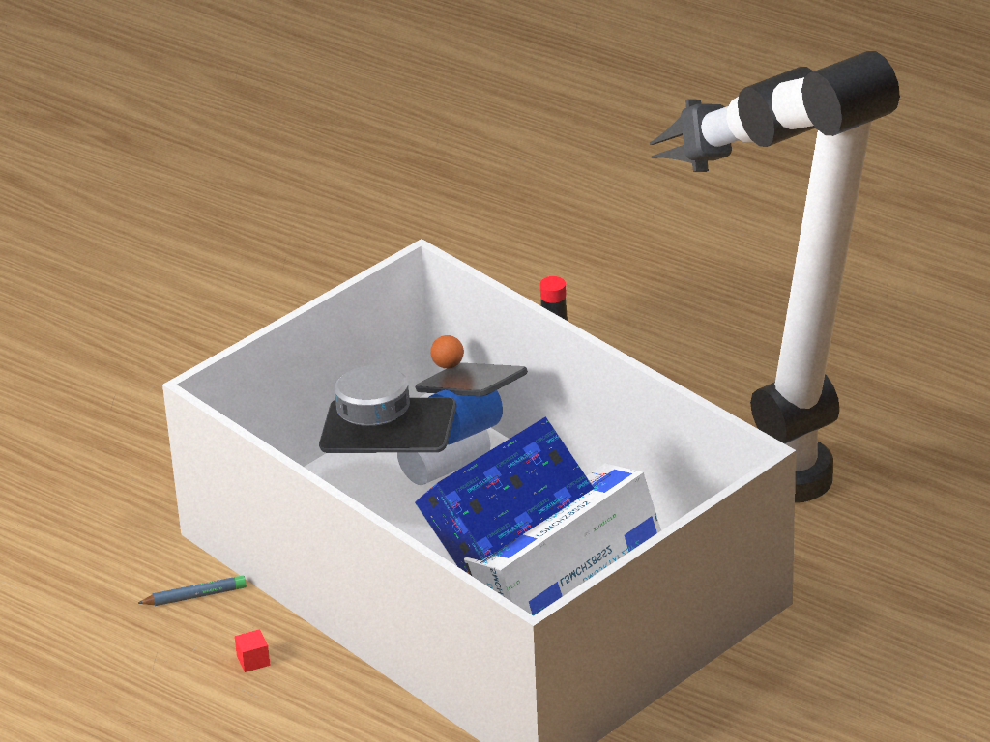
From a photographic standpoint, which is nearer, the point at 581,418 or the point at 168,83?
the point at 581,418

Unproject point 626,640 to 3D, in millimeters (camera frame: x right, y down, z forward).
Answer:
(139, 286, 3438)

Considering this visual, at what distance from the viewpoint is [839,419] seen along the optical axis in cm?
392.0

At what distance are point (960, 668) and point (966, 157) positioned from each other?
1.032m

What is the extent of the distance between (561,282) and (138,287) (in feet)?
2.265

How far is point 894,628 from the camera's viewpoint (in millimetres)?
3610

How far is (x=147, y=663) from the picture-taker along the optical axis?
361.2 centimetres

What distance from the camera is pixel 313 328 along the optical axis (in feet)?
12.427

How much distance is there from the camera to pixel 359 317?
383.8cm

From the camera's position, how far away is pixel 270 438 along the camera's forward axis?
3.815m

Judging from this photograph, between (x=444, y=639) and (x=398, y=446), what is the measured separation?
33.5 cm

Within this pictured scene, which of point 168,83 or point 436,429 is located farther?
point 168,83

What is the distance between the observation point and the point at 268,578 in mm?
3680

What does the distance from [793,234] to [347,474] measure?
2.447ft

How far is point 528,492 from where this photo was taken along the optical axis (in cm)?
351.2

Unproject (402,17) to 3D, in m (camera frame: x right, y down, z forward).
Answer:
(-0.135, -0.517, 4.731)
